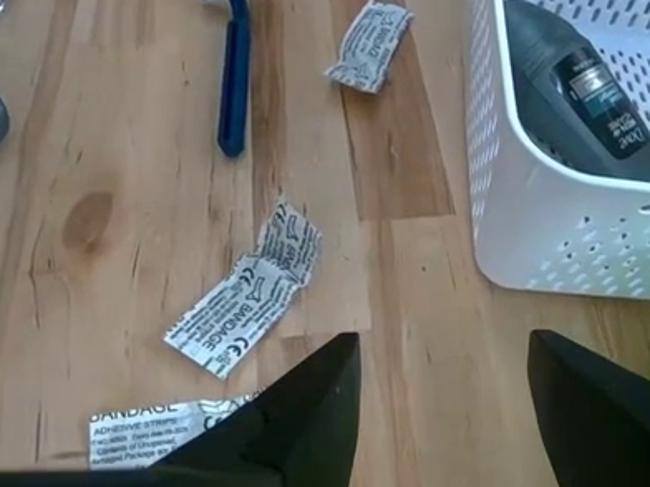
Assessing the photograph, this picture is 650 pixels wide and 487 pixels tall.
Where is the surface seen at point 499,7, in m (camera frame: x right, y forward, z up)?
(0.057, 0.169, 0.077)

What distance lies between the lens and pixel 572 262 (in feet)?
0.581

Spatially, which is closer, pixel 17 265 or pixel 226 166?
pixel 17 265

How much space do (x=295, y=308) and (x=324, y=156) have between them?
7.7 centimetres

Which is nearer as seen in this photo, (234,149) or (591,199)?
(591,199)

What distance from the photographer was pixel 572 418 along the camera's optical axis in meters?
0.079

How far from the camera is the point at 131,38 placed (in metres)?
0.292

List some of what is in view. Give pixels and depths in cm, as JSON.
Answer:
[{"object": "blue razor", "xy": [229, 60], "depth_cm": 27.4}]

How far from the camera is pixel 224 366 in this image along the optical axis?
0.628 ft

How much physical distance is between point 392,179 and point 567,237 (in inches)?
3.79

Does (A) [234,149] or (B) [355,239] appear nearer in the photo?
(B) [355,239]

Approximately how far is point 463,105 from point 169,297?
0.166 metres

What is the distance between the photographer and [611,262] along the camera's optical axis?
0.174 meters

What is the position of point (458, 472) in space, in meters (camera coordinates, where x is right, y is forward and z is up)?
(0.045, 0.175, -0.078)

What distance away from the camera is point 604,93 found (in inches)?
8.72

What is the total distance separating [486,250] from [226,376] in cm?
10.4

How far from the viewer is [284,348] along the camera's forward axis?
201 mm

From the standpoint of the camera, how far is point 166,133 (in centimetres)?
25.8
